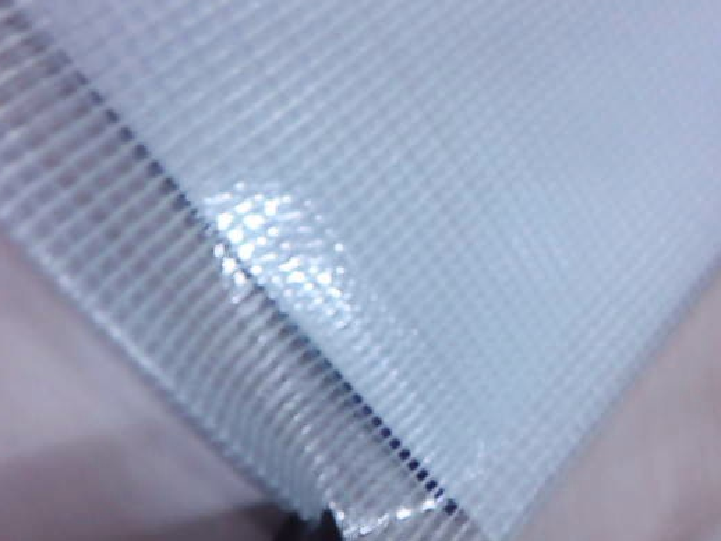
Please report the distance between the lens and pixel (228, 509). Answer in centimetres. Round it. Roughly 8 cm.
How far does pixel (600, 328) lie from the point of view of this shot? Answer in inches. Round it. I'd say 4 in.
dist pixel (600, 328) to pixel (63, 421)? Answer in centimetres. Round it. Around 8 cm.
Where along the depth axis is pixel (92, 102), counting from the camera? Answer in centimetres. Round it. I'd say 7 cm.
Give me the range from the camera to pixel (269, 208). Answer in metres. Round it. Looks like 0.08 m.
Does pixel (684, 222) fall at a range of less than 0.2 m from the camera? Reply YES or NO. YES
